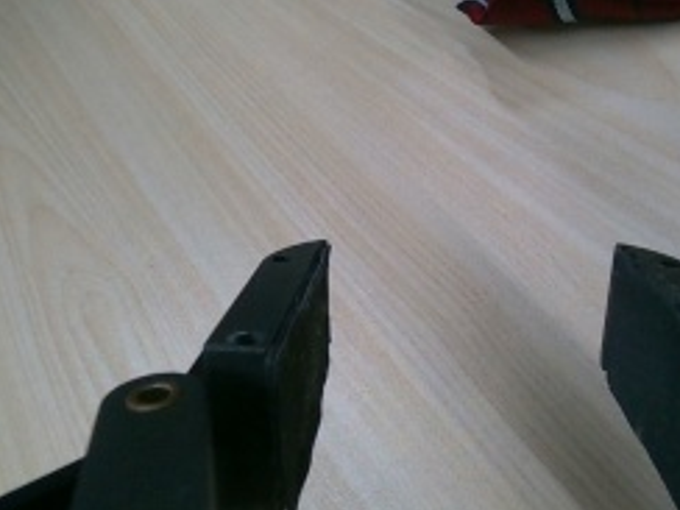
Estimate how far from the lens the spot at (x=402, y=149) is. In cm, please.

About 18.2 cm

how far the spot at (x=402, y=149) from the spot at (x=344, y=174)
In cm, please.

About 2.0 cm

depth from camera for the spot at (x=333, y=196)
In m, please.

About 0.186 m

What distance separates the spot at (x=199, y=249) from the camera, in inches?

About 7.8 in

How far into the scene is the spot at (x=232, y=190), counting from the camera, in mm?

About 202 mm

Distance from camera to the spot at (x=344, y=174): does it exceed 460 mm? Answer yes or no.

No

